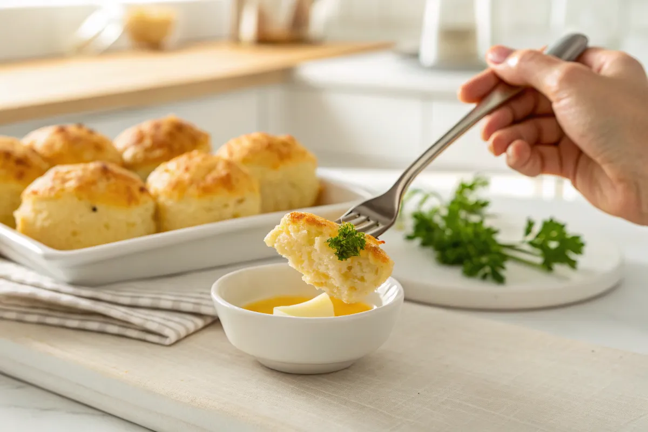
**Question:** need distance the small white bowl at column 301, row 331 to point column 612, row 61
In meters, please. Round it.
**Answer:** Best guess: 0.36 meters.

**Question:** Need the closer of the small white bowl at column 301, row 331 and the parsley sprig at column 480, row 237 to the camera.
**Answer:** The small white bowl, I think.

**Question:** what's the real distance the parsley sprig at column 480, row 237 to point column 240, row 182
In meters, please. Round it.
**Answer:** approx 0.17 meters

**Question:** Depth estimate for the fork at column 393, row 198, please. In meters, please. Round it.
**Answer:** Roughly 0.78 meters.

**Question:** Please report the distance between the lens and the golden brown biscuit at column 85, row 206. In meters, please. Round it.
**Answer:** Around 0.77 meters.

